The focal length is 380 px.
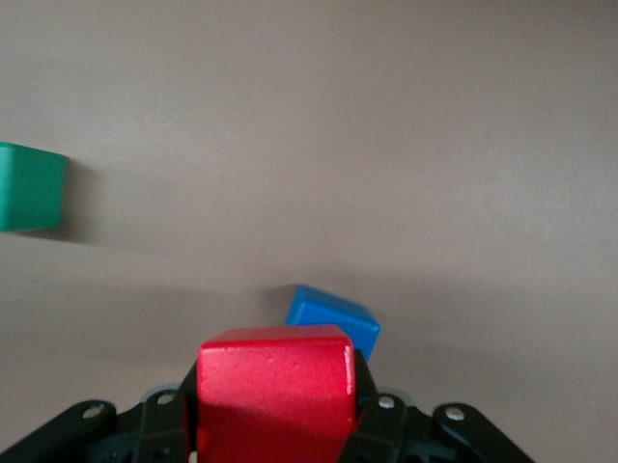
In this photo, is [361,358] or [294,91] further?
[294,91]

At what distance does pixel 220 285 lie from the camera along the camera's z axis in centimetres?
26.4

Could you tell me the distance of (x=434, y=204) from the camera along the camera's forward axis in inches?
10.55

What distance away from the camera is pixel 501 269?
0.27 m

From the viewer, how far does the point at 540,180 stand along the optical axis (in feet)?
0.89

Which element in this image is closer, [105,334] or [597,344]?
[105,334]

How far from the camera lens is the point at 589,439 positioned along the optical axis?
0.29 meters

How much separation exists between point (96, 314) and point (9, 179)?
10.4cm

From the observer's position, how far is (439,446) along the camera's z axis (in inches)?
4.00

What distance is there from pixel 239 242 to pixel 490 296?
0.19 meters

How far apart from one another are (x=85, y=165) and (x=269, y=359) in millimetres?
209

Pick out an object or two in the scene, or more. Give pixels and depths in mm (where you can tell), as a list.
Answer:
- blue cube (333,320)
- red block (274,386): 125 mm

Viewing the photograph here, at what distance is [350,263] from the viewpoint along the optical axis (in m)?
0.27

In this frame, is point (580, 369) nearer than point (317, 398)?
No

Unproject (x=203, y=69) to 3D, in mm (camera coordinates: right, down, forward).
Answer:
(-74, -111, 253)

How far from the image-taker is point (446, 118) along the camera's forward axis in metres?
0.26

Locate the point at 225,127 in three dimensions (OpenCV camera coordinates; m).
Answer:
(-0.059, -0.072, 0.256)

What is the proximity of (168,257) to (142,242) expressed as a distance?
0.067 feet
